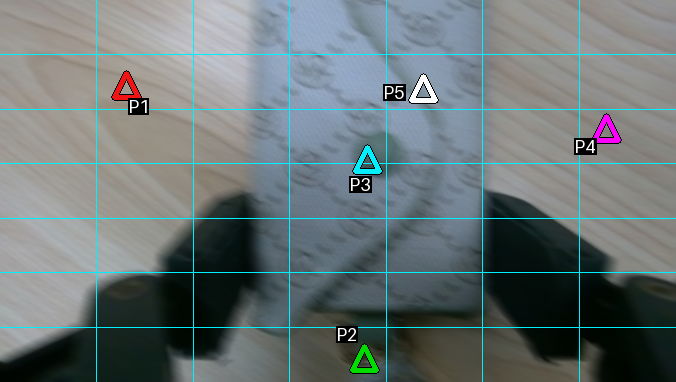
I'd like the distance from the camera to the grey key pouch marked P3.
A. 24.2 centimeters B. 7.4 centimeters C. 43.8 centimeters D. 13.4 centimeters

B. 7.4 centimeters

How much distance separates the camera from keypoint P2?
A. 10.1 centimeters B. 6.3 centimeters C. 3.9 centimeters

A. 10.1 centimeters

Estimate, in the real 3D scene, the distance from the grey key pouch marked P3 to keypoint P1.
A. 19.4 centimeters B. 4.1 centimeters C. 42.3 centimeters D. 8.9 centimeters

D. 8.9 centimeters

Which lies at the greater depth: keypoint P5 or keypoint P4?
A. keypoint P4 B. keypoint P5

A. keypoint P4

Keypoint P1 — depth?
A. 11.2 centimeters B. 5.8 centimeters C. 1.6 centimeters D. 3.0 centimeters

A. 11.2 centimeters

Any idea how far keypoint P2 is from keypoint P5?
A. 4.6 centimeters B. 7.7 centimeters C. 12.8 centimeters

B. 7.7 centimeters

